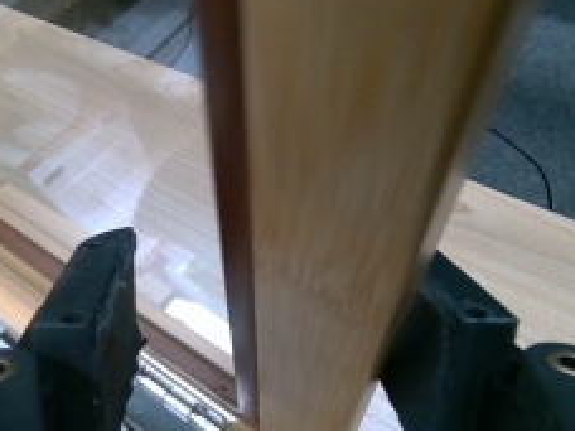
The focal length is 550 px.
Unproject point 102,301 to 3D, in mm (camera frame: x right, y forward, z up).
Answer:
(-25, 72, -12)

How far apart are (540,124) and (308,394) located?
1312 millimetres

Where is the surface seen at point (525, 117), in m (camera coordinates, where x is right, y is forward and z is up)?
(0.508, 1.284, 0.213)

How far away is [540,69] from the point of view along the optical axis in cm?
138.0

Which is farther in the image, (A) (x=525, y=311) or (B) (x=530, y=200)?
(B) (x=530, y=200)

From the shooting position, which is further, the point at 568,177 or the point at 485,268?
the point at 568,177

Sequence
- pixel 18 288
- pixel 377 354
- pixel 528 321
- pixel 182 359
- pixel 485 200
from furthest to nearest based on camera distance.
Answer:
pixel 485 200 → pixel 528 321 → pixel 18 288 → pixel 182 359 → pixel 377 354

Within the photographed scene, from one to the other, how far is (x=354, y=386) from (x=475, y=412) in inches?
0.66

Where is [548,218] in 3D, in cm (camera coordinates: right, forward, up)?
(12.1, 28.0, -0.1)

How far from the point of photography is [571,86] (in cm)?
134.4

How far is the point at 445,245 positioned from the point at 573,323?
2.34 inches

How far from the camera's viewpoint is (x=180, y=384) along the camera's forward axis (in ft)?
0.47

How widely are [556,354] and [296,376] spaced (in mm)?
36

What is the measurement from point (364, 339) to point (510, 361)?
1.9cm

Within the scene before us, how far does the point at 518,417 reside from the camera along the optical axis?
0.07 m

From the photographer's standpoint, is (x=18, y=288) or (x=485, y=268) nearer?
(x=18, y=288)

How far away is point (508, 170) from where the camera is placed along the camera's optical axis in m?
1.19

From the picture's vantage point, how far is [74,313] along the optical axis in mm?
68

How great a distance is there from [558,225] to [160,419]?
8.42 inches

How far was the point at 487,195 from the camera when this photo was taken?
28.8 centimetres

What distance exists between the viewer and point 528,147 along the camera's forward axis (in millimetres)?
1230

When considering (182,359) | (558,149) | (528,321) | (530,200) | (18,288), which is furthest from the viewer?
(558,149)

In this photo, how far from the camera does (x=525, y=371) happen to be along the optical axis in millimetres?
70
